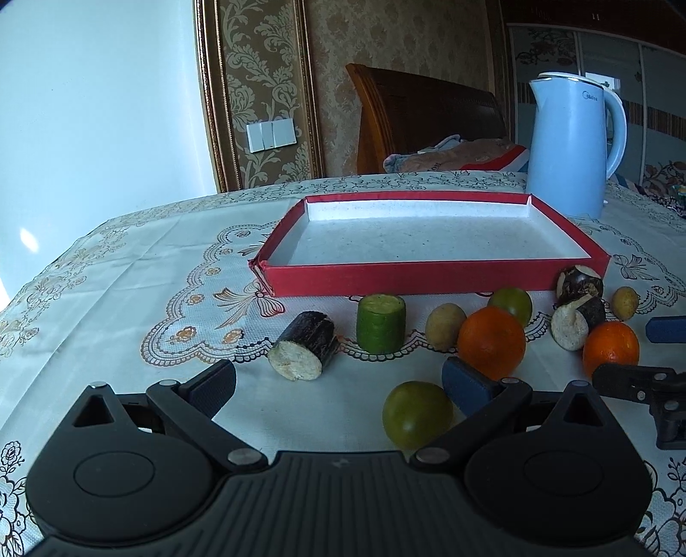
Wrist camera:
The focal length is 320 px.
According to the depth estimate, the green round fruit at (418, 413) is 0.13 m from the camera.
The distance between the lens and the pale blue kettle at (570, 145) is 0.36 m.
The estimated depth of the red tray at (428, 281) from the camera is 0.24 m.
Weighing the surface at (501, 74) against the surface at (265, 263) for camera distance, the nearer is the surface at (265, 263).
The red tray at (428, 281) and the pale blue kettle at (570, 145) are 0.36 m apart.
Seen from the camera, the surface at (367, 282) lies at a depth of 0.25 m.
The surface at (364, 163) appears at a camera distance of 1.24 m.
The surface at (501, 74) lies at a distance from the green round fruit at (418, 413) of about 3.22 m.
